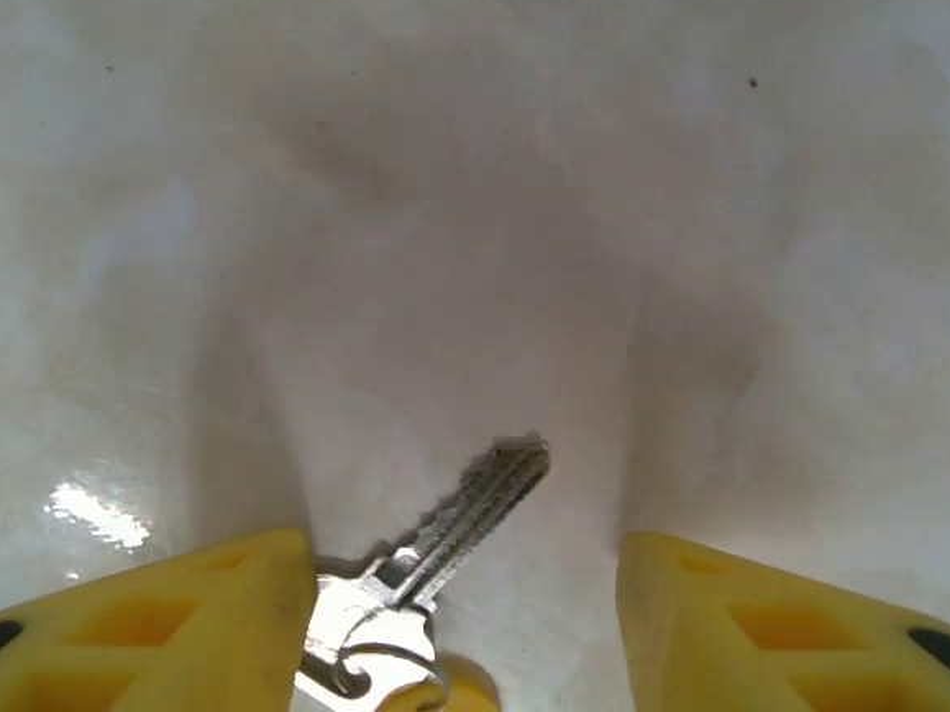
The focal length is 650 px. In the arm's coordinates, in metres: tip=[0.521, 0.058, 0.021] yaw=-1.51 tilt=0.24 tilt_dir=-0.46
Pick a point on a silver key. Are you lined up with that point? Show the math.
Silver key: pixel (466, 524)
Spot straight below the gripper: (462, 551)
Error right in the picture ≈ 0.000 m
Error up in the picture ≈ 0.005 m
Picture right, in the arm's axes = (cos(yaw), sin(yaw)) = (cos(-1.51), sin(-1.51)) = (0.061, -0.998)
Picture up, in the arm's axes = (-sin(yaw), cos(yaw)) = (0.998, 0.061)
Move = error right · picture right + error up · picture up = 0.000 · (0.061, -0.998) + 0.005 · (0.998, 0.061) = (0.005, 0.000) m
New position = tip + move = (0.521, 0.058) + (0.005, 0.000) = (0.526, 0.058) m
Distance to move = √(0.005² + 0.000²) = 0.005 m
Lined up (within 0.02 m)? 0.005 < 0.02, so yes
